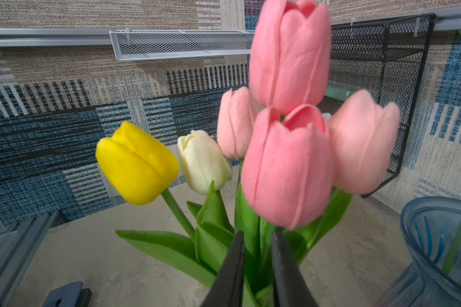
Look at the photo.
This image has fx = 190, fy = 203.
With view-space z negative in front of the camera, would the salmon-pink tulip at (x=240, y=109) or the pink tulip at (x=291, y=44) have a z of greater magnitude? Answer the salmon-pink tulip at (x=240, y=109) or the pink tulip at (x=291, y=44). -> The salmon-pink tulip
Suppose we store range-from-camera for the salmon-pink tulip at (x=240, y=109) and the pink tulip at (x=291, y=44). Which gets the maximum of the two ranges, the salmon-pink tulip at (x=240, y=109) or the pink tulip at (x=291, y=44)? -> The salmon-pink tulip
